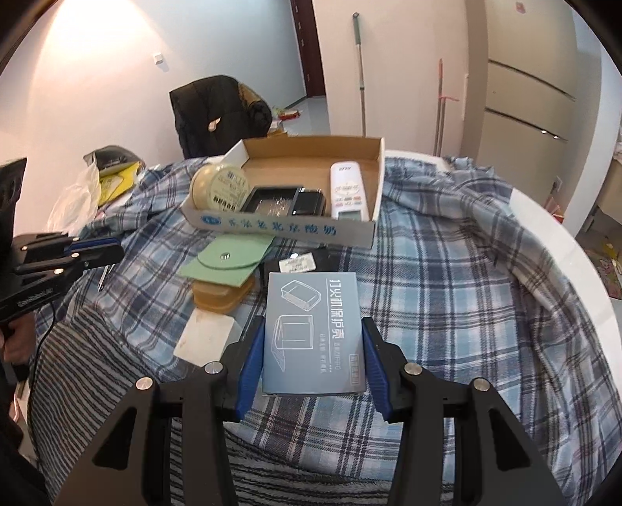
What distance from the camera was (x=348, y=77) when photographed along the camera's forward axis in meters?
1.26

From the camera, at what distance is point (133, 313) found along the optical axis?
0.22 metres

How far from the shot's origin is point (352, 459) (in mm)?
117

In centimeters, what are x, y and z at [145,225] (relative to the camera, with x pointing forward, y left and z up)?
(30.9, 25.5, 4.4)

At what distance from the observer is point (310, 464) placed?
4.61 inches

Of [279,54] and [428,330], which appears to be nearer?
[428,330]

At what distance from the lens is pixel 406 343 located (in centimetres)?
17.1

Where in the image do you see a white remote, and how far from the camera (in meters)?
(348, 190), 0.280 meters

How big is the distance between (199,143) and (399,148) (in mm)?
1361

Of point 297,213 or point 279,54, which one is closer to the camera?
point 297,213

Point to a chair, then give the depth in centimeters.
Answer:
(217, 111), 122.7 centimeters

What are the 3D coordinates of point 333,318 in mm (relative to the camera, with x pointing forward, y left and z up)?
(112, -11, -31)

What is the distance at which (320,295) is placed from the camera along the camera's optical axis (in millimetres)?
120

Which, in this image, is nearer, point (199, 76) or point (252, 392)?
point (252, 392)

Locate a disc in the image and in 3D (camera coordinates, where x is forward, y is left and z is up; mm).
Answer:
(228, 256), at (224, 79, -3)

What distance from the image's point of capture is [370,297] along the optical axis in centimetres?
20.5

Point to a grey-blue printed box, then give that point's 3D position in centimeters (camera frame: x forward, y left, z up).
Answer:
(313,331), at (10.8, -0.1, -3.6)

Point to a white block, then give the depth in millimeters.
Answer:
(205, 339), 173 millimeters

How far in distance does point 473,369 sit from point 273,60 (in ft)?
12.55

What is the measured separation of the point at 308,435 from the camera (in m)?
0.13

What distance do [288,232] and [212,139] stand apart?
4.672 feet

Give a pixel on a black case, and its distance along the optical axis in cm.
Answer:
(272,200), 30.1 cm

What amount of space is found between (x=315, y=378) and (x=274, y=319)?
0.03m
